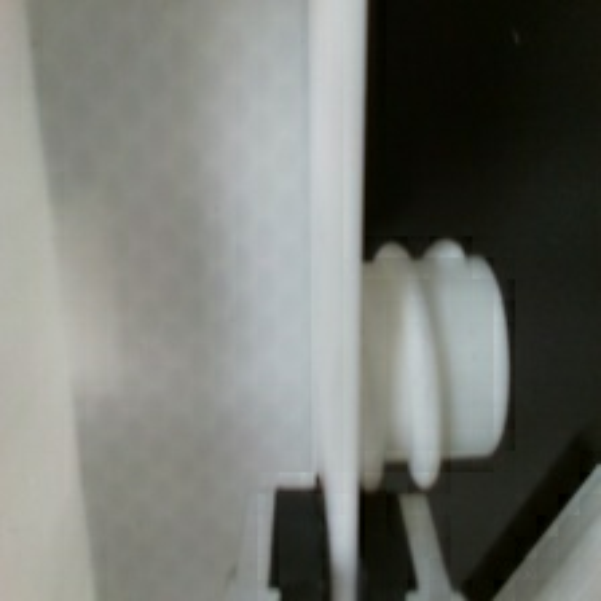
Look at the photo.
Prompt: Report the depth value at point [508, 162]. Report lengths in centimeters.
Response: about 10.4 centimeters

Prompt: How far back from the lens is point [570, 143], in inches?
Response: about 4.1 inches

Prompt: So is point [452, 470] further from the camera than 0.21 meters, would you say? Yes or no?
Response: no

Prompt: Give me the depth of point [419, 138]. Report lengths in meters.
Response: about 0.102 meters

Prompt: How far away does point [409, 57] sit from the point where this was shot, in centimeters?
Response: about 9.8 centimeters

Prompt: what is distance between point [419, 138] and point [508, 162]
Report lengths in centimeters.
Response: about 2.3 centimeters

